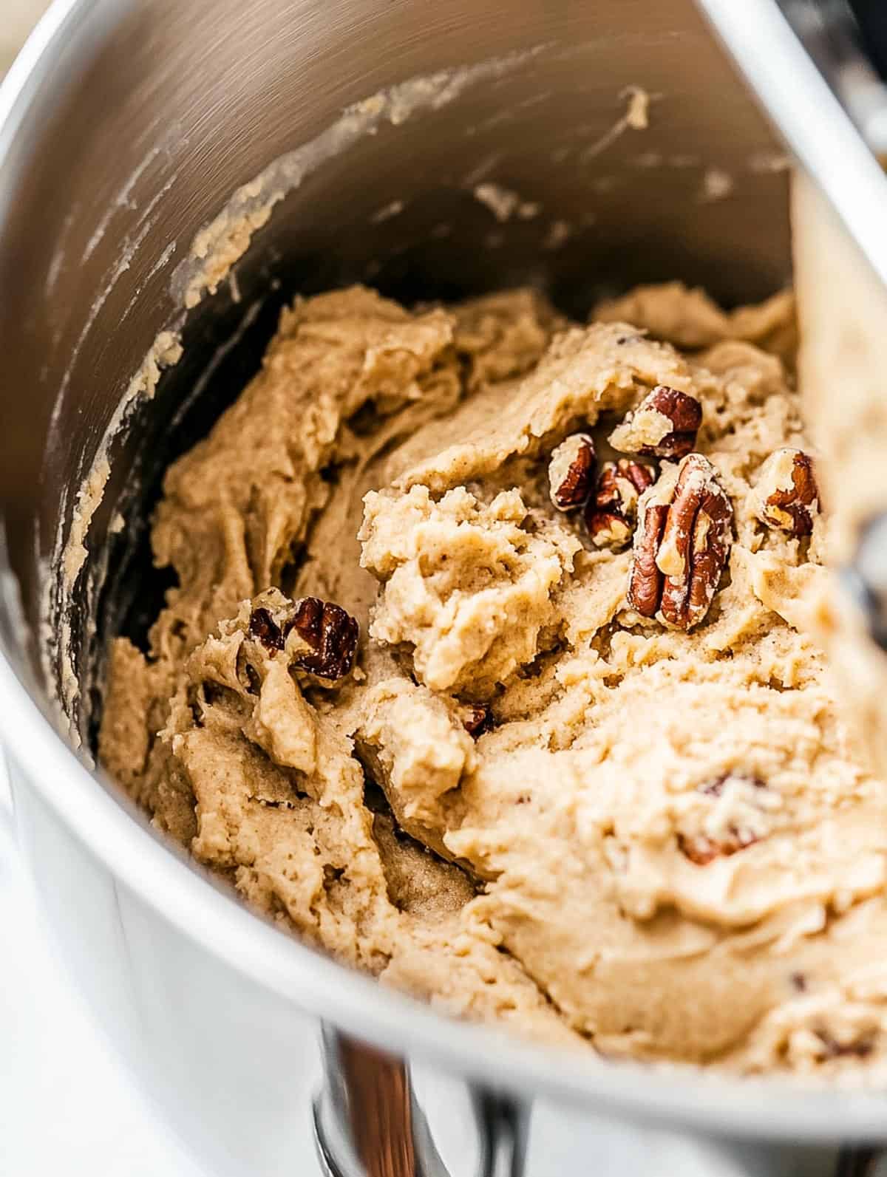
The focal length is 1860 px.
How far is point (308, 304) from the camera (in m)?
0.339
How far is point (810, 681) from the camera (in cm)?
29.2
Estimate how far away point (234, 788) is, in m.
0.291
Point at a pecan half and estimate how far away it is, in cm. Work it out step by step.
Location: (680, 545)
Edges: (666, 623), (698, 454)
Size in pixels = √((698 - 666)² + (623 - 454)²) = 172 px
Actual size ≈ 2.8 cm
Distance from the camera = focal length · actual size / size in pixels = 1860 · 2.8 / 172 = 30.3 cm
